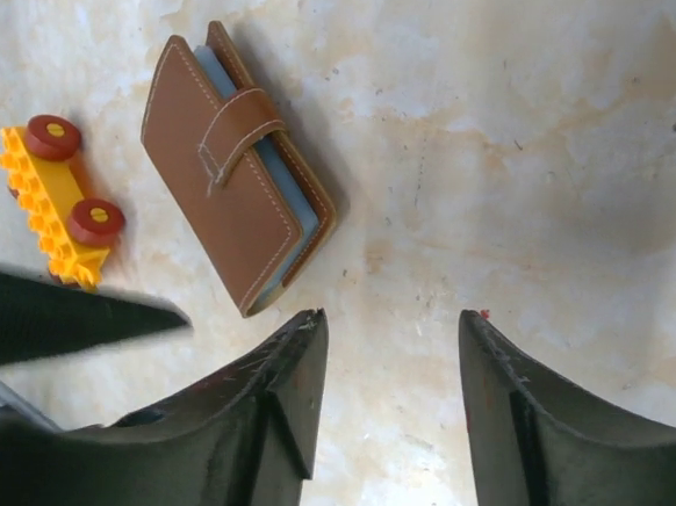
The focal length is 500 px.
**So how long's the card holder at (208,131)?
(A) 23 cm
(B) 106 cm
(C) 11 cm
(D) 49 cm**
C

**Work out how far the card holder at (208,131) is from the camera's viewpoint.
(A) 20 cm
(B) 85 cm
(C) 52 cm
(D) 32 cm**
A

**Guess how far the yellow toy brick at (74,221) is from the lens.
(A) 16 cm
(B) 28 cm**
B

